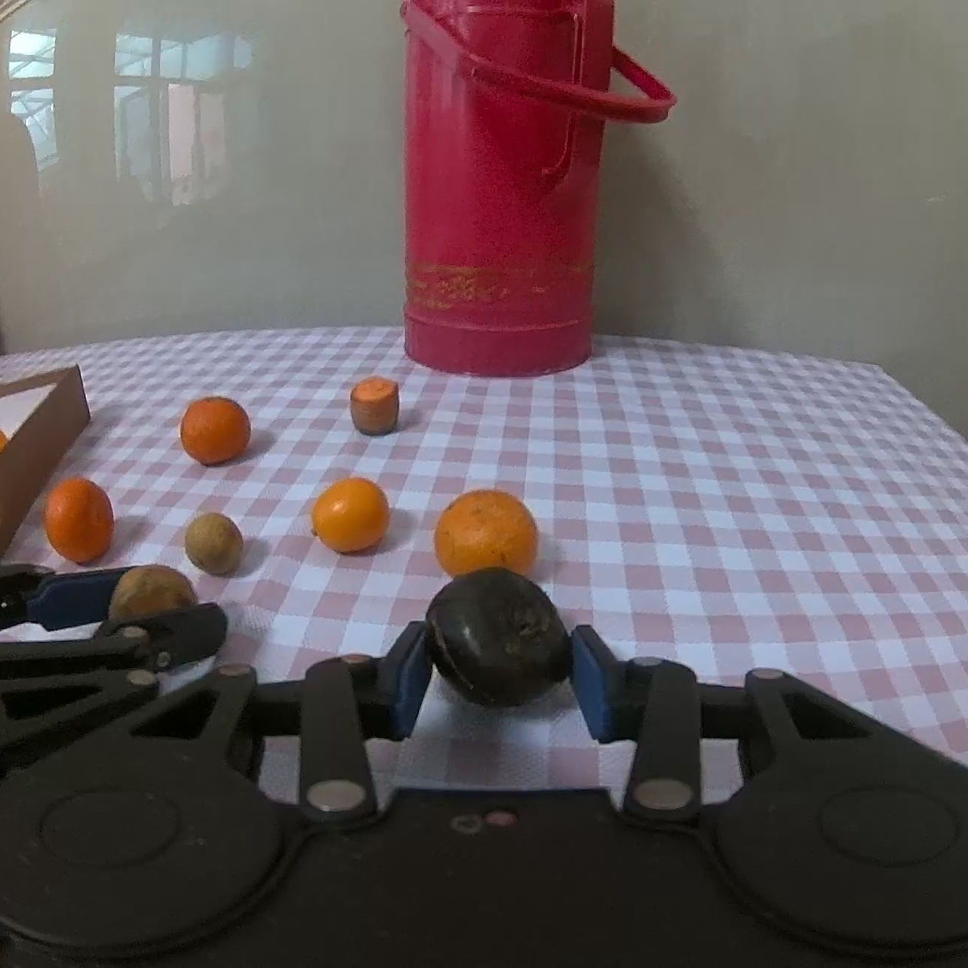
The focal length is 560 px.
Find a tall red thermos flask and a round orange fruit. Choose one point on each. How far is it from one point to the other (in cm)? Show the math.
Tall red thermos flask: at (508, 106), depth ≈ 28.5 cm
Round orange fruit: at (484, 529), depth ≈ 19.8 cm
Difference across the image ≈ 26.0 cm
Depth difference = 28.5 - 19.8 = 8.7 cm
Total distance = √(difference across the image² + depth difference²) = √(26.0² + 8.7²) = 27.4 cm
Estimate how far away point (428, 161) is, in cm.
33.1
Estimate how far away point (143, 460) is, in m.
0.29
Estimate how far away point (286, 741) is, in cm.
14.1
